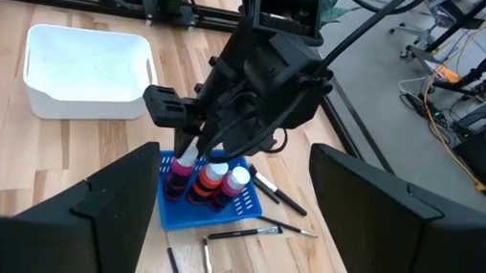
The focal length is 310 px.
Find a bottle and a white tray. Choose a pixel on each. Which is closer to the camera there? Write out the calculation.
Bottle: pixel (211, 173), depth ~ 43.0 cm
White tray: pixel (88, 66), depth ~ 58.0 cm
Comparison: 43.0 < 58.0
Closer: bottle
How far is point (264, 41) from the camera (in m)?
0.300
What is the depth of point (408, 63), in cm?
332.6
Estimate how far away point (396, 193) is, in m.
0.069
